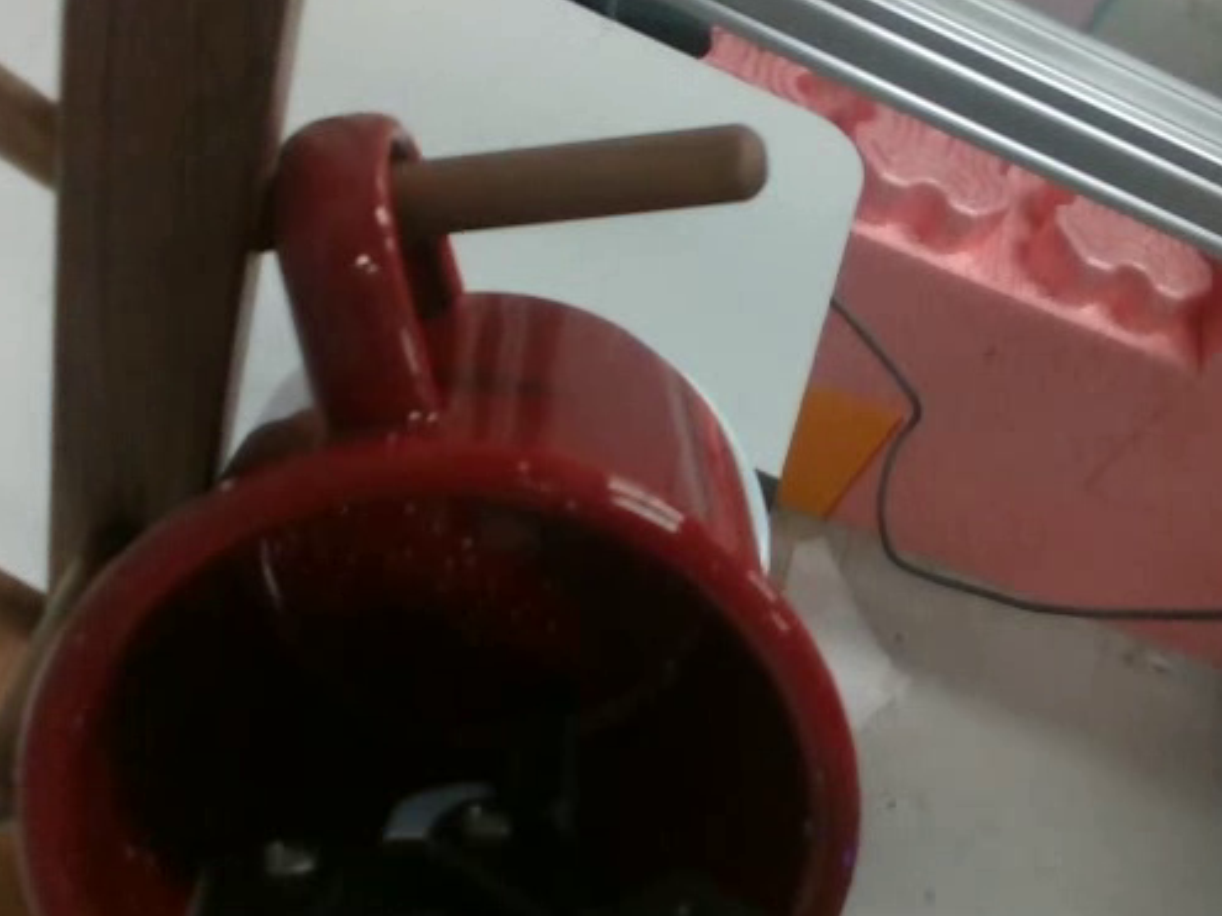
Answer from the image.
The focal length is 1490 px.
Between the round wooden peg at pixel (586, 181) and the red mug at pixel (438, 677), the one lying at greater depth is the red mug.
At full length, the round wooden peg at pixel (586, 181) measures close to 0.046 meters.
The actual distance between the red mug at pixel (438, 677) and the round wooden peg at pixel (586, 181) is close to 0.114 meters.
